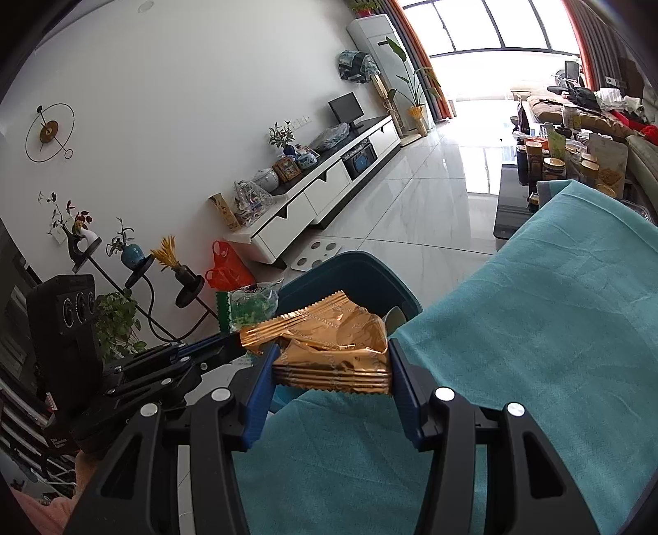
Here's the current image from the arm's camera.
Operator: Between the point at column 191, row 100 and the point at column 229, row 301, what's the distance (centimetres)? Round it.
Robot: roughly 186 cm
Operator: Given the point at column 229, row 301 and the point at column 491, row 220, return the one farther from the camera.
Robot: the point at column 491, row 220
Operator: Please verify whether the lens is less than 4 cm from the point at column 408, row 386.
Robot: nope
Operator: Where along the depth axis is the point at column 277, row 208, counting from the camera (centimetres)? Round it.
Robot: roughly 153 cm
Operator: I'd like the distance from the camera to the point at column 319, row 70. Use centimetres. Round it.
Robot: roughly 182 cm
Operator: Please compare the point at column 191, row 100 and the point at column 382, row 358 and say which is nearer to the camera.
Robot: the point at column 382, row 358
